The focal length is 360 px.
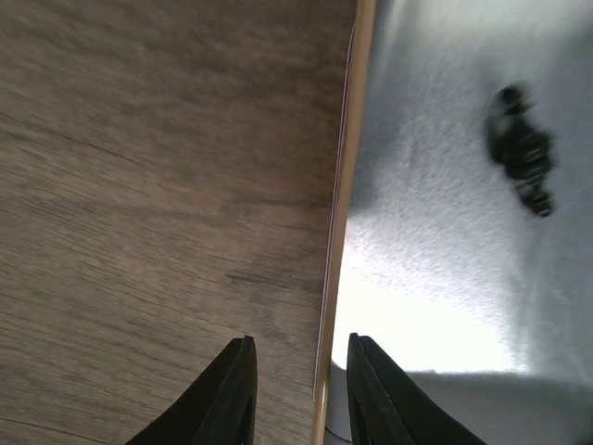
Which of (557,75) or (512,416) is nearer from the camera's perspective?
(557,75)

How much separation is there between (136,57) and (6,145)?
68mm

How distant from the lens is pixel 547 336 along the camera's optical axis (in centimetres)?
14.2

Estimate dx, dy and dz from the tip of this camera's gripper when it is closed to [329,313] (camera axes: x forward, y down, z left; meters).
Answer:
(0.051, 0.001, -0.011)

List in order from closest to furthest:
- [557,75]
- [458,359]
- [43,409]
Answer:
[557,75], [458,359], [43,409]

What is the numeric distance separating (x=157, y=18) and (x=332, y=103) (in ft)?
0.238

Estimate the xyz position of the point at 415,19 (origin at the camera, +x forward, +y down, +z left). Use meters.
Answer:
(0.124, -0.071, -0.040)

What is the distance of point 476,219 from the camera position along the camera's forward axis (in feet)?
0.445

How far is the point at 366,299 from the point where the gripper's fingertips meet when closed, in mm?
55

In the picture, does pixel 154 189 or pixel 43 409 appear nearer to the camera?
pixel 154 189

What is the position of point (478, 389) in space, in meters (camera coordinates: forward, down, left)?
(0.149, 0.068, -0.074)

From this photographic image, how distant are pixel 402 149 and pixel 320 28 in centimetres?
5.3

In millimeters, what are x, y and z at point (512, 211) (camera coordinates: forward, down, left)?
(134, -5, -79)

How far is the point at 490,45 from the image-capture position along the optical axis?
4.88 inches

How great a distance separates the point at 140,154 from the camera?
0.144 m

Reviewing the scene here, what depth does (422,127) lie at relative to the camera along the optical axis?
0.430 ft

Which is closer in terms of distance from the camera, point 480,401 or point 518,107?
point 518,107

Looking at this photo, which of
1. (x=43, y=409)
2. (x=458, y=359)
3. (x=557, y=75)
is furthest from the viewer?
(x=43, y=409)

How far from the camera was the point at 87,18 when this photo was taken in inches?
5.34

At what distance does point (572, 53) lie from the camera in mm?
122

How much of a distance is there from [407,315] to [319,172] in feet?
0.217

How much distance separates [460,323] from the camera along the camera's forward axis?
0.144 meters

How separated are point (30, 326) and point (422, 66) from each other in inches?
7.86

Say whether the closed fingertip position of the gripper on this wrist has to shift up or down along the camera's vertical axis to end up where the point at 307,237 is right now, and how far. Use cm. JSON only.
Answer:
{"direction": "up", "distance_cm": 3.0}

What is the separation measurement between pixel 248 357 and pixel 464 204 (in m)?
0.096

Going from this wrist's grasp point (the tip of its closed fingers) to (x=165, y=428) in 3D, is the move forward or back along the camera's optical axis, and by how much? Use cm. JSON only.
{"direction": "back", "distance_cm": 4.1}

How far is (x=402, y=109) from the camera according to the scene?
0.130 m
